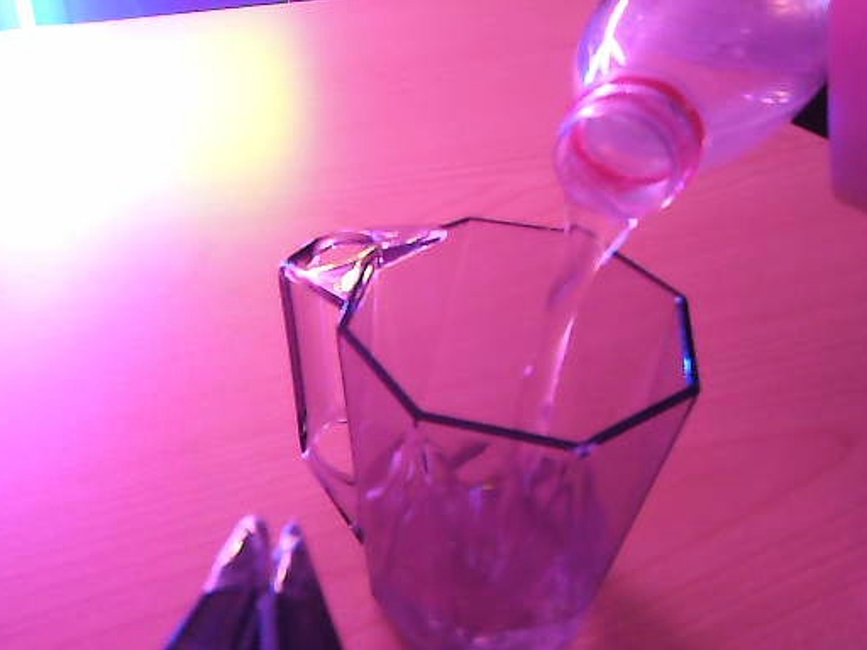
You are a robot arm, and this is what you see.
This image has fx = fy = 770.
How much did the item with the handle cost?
Can't tell from a photo.

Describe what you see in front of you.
Clear liquid is being poured from a transparent bottle into a clear, eight-sided mug with a handle. The mug stands on a wood-grain surface under strong pink and purple light, with a bright glare at the upper left. Two dark gripper tips with shiny ends show at the lower left.

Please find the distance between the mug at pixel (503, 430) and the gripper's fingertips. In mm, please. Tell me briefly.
Distance is 66 mm.

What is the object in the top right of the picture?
It is a clear bottle with a red ring around its neck.

